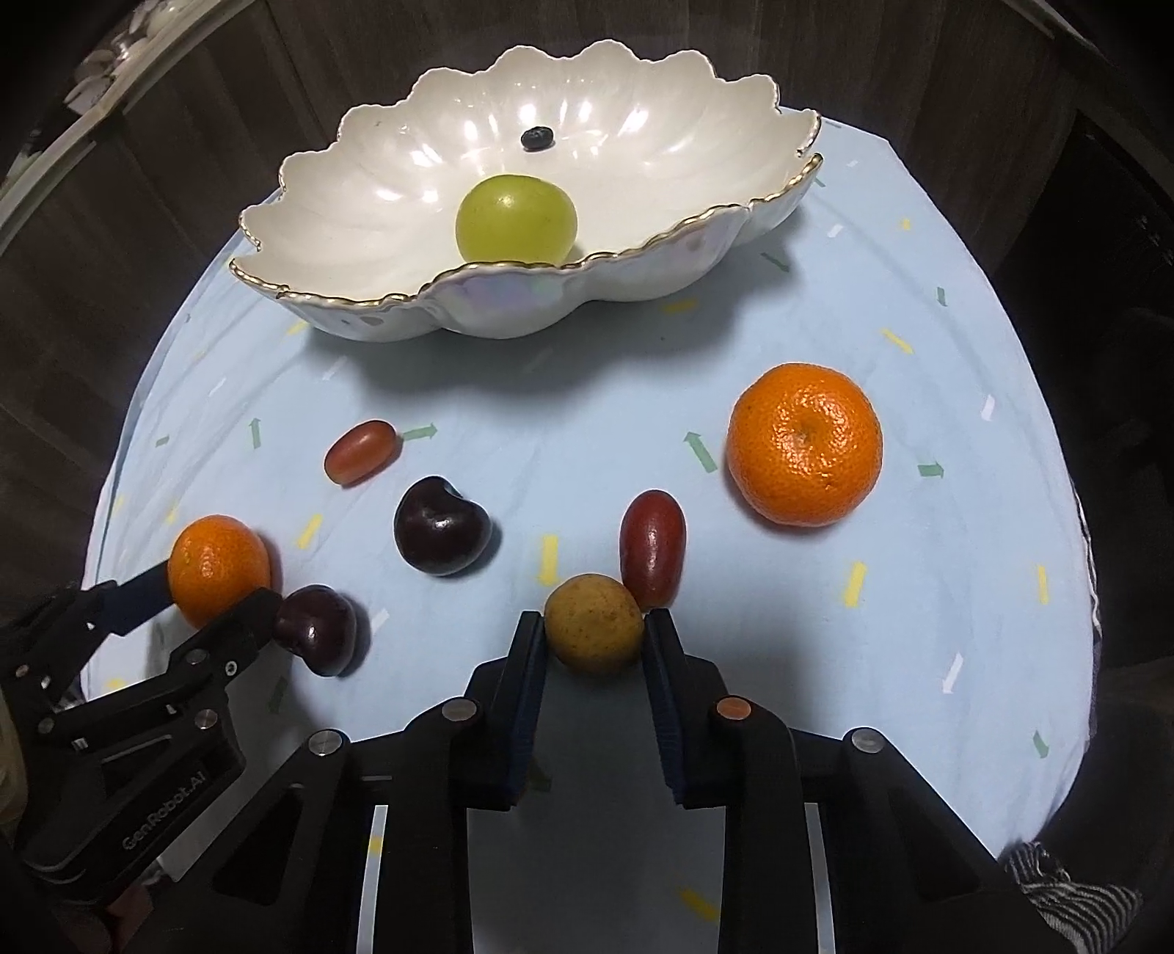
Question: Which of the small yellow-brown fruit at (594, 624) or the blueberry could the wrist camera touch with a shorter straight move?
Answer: the small yellow-brown fruit

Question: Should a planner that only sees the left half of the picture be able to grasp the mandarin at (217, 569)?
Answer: yes

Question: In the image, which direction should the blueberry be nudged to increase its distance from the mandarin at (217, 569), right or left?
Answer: right

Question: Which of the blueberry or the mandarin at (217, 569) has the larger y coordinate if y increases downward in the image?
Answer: the mandarin

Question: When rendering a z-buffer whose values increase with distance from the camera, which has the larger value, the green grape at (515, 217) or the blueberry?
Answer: the blueberry

